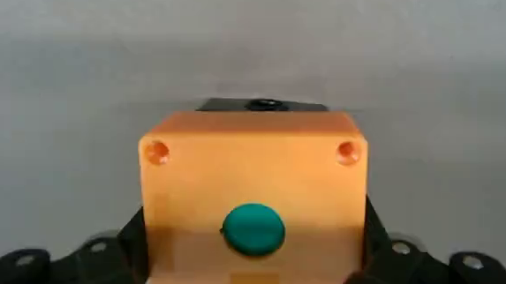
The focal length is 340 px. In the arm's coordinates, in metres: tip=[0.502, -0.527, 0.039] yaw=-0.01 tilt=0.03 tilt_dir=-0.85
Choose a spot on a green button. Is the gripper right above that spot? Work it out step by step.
Green button: pixel (253, 229)
Spot straight below the gripper: (262, 202)
Offset right in the image ≈ -0.001 m
Offset up in the image ≈ 0.009 m (measured in the arm's xy plane; from this camera angle, the point appears below the landing spot)
Image right, in the arm's axes = (cos(yaw), sin(yaw)) = (cos(-0.01), sin(-0.01)) = (1.000, -0.010)
Image up, in the arm's axes = (-sin(yaw), cos(yaw)) = (0.010, 1.000)
Move = offset right × image right + offset up × image up = -0.001 × (1.000, -0.010) + 0.009 × (0.010, 1.000) = (-0.001, 0.009) m
New position = tip + move = (0.502, -0.527) + (-0.001, 0.009) = (0.501, -0.518) m
Distance to move = √((-0.001)² + 0.009²) = 0.009 m
Lined up (within 0.02 m)? 0.009 < 0.02, so yes
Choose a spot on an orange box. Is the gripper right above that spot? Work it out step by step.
Orange box: pixel (252, 192)
Spot straight below the gripper: (262, 202)
Offset right in the image ≈ -0.001 m
Offset up in the image ≈ 0.022 m
Image right, in the arm's axes = (cos(yaw), sin(yaw)) = (cos(-0.01), sin(-0.01)) = (1.000, -0.010)
Image up, in the arm's axes = (-sin(yaw), cos(yaw)) = (0.010, 1.000)
Move = offset right × image right + offset up × image up = -0.001 × (1.000, -0.010) + 0.022 × (0.010, 1.000) = (-0.001, 0.022) m
New position = tip + move = (0.502, -0.527) + (-0.001, 0.022) = (0.501, -0.505) m
Distance to move = √((-0.001)² + 0.022²) = 0.022 m
Lined up (within 0.02 m)? 0.022 ≥ 0.02, so no
